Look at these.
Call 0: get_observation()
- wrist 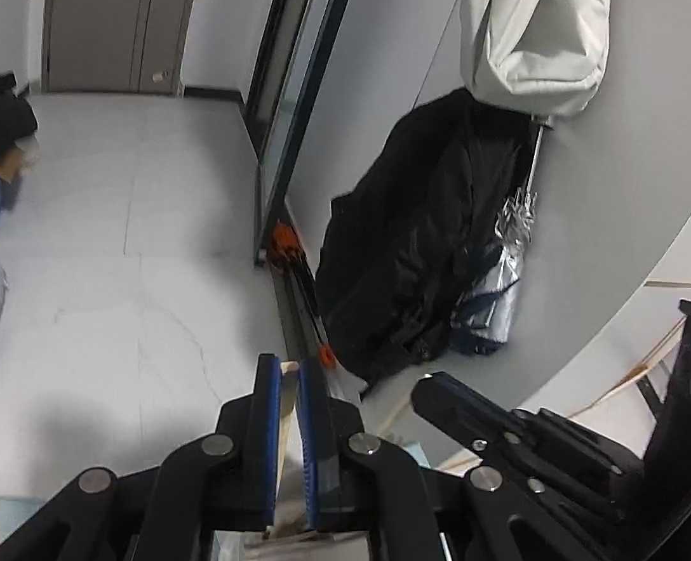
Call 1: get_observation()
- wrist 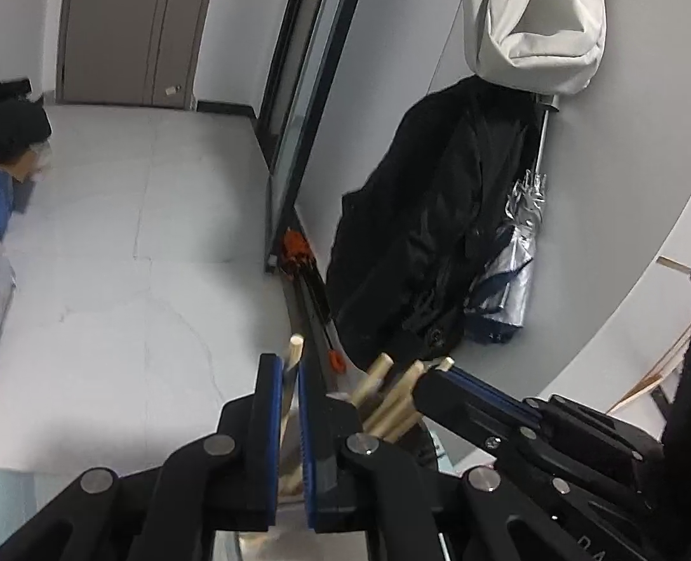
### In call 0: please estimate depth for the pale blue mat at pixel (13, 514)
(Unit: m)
It's about 0.195 meters away.

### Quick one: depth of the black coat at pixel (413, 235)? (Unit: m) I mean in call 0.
The camera is 0.453 meters from the black coat at pixel (413, 235).

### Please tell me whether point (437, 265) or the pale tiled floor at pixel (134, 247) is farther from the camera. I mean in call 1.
That's the pale tiled floor at pixel (134, 247).

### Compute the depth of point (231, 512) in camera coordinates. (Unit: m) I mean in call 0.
The depth is 0.063 meters.

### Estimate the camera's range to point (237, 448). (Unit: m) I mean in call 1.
0.071 meters or so.

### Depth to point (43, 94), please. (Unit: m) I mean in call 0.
That's 1.519 meters.

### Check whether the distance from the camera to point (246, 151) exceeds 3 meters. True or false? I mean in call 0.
false

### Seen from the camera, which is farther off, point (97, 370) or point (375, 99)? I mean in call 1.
I'd go with point (375, 99).

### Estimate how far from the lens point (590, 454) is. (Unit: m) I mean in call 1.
Around 0.129 meters.

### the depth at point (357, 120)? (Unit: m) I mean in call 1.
Approximately 0.917 meters.

